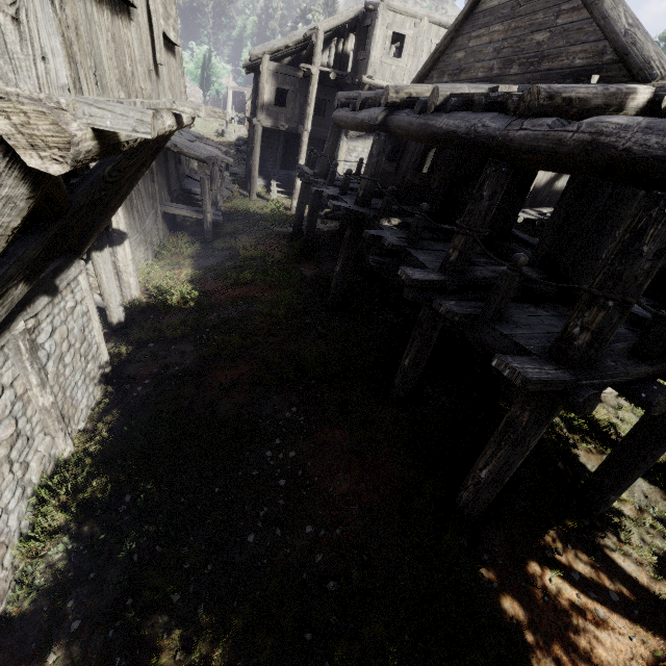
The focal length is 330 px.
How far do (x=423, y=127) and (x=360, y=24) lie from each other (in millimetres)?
15742

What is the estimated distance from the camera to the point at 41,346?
5320 millimetres

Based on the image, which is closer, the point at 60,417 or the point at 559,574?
the point at 559,574

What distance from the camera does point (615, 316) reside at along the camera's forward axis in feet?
10.9

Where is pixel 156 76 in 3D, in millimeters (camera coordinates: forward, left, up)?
(3811, 2018, 2935)

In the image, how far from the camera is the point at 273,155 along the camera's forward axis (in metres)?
23.4

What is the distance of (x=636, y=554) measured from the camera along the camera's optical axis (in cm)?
531

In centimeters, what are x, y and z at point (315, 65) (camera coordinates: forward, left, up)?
(1744, 90, 1403)

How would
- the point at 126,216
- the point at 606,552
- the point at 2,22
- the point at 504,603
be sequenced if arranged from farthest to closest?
the point at 126,216, the point at 606,552, the point at 504,603, the point at 2,22

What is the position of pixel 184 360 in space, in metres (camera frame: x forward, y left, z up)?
(8.12, 3.61, -0.67)

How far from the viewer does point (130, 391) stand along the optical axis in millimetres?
7582

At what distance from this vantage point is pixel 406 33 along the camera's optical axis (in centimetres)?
1585

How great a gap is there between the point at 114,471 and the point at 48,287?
3.30 metres

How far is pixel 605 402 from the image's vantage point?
783cm

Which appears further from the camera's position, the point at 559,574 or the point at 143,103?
the point at 559,574

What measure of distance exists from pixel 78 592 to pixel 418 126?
9.46 m

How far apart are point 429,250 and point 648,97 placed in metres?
3.70

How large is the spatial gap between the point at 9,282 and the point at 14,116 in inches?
103

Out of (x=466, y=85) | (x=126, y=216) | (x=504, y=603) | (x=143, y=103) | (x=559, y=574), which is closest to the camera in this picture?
(x=143, y=103)

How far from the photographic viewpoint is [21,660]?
13.1ft

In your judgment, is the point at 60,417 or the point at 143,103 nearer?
the point at 143,103

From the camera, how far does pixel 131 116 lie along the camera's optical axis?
1.90 m

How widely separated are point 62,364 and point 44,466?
5.55ft
